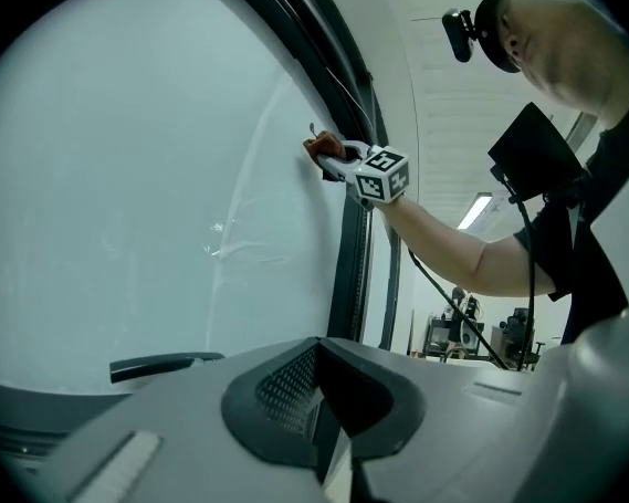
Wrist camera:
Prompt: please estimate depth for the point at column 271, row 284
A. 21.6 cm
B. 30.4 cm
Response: B. 30.4 cm

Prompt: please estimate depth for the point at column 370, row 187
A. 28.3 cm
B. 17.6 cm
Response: A. 28.3 cm

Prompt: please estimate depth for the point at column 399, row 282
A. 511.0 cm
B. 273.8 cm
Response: B. 273.8 cm

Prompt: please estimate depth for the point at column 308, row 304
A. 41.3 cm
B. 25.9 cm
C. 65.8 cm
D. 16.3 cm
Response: A. 41.3 cm

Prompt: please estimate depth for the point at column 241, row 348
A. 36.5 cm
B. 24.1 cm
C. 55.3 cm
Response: B. 24.1 cm

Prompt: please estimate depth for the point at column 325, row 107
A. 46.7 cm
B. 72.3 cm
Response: A. 46.7 cm

